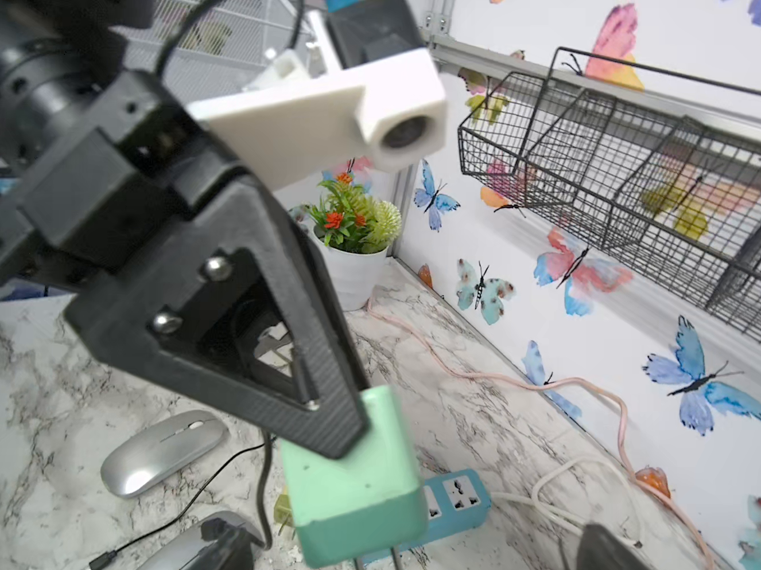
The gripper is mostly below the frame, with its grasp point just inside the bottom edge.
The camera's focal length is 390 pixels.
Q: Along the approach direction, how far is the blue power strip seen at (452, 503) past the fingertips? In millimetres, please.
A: 227 millimetres
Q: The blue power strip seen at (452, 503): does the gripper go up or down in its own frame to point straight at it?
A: down
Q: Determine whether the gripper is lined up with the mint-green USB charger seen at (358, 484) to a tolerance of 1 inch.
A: yep
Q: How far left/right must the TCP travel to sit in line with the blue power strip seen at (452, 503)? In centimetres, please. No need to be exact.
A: 5 centimetres to the right
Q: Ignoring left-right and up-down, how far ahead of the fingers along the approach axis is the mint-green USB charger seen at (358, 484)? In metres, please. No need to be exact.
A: 0.02 metres
